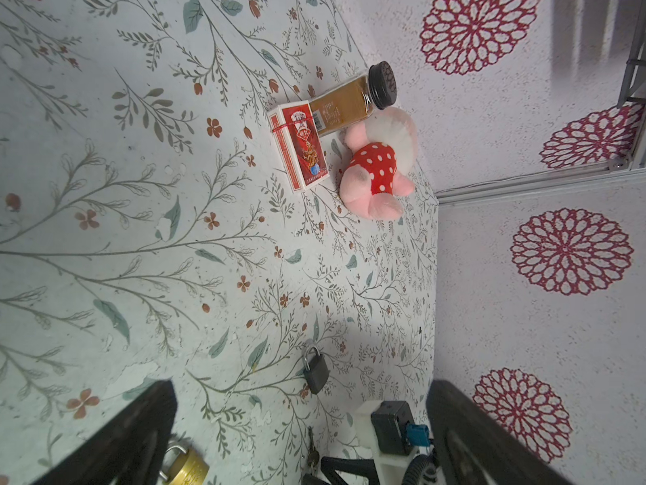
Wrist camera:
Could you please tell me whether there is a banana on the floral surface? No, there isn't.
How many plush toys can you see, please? One.
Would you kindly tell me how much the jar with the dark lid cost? Sorry, the photo can't tell me that.
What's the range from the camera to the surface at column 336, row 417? Around 0.360 m
